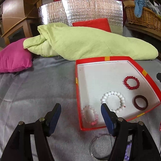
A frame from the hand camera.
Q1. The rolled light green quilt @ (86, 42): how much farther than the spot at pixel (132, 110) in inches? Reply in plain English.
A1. In this image, the rolled light green quilt @ (86, 42) is behind the spot at pixel (132, 110) by roughly 6.6 inches.

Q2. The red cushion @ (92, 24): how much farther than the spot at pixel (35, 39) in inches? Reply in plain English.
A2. In this image, the red cushion @ (92, 24) is behind the spot at pixel (35, 39) by roughly 13.9 inches.

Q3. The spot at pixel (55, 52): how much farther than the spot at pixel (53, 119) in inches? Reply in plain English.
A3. In this image, the spot at pixel (55, 52) is behind the spot at pixel (53, 119) by roughly 10.7 inches.

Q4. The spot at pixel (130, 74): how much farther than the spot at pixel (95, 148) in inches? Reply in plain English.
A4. In this image, the spot at pixel (130, 74) is behind the spot at pixel (95, 148) by roughly 5.8 inches.

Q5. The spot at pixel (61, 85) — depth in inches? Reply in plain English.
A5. The estimated depth of the spot at pixel (61, 85) from the camera is 10.4 inches.

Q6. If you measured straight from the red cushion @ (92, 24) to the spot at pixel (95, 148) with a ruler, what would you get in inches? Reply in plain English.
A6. A string stretched from the red cushion @ (92, 24) to the spot at pixel (95, 148) would measure 37.9 inches.

